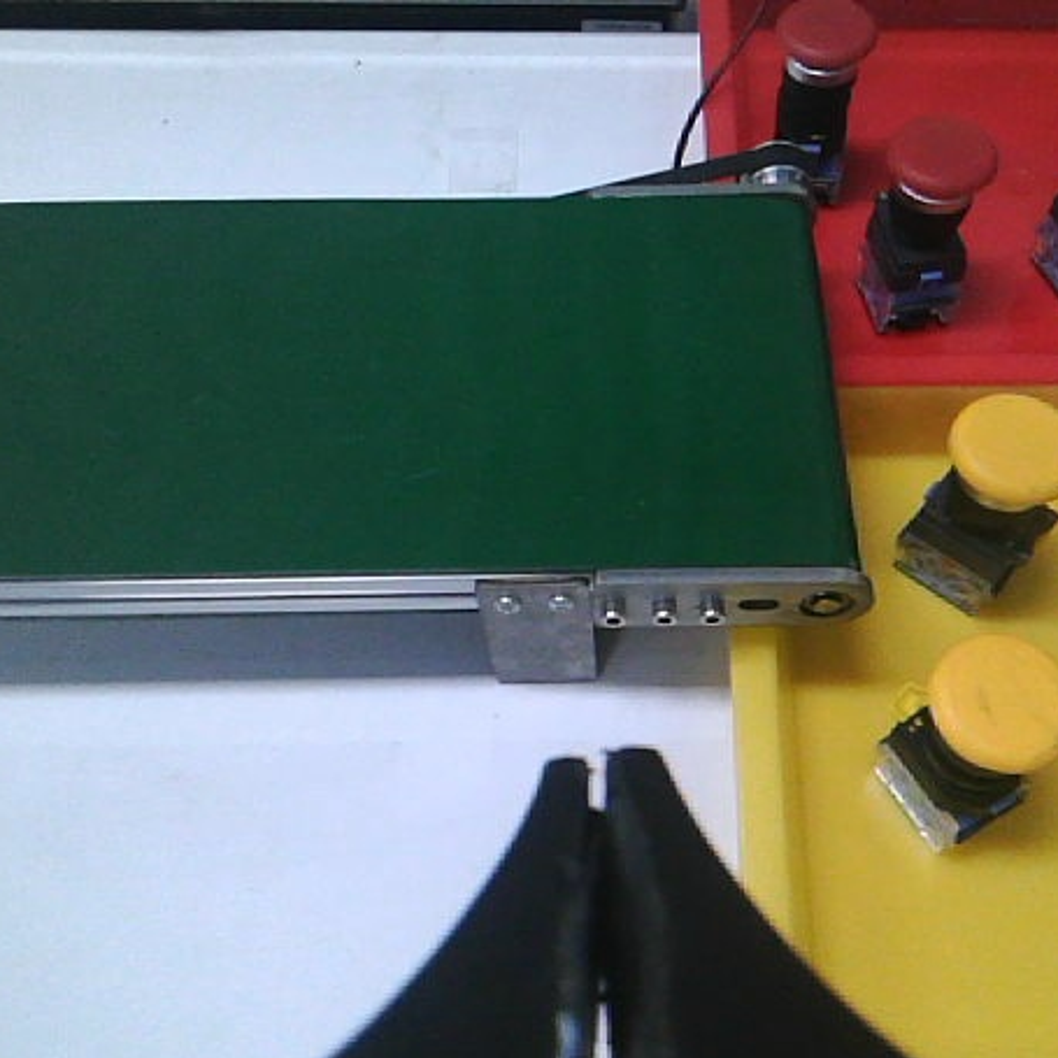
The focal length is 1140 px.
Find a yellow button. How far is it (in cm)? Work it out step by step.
Pixel: (1003, 698)
Edges: (955, 751), (1049, 657)
Size in the image = √((1049 − 955)² + (751 − 657)²) = 133 px
Physical size ≈ 3.7 cm
Depth = focal length × physical size / size in the image = 1140 × 3.7 / 133 = 31.7 cm
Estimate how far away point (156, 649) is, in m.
0.39
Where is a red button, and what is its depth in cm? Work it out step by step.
Pixel: (817, 45)
Edges: (780, 36), (875, 36)
Size in the image = 875 − 780 = 95 px
Physical size ≈ 3.5 cm
Depth = focal length × physical size / size in the image = 1140 × 3.5 / 95 = 42.0 cm
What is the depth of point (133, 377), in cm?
36.3
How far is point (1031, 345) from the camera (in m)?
0.45
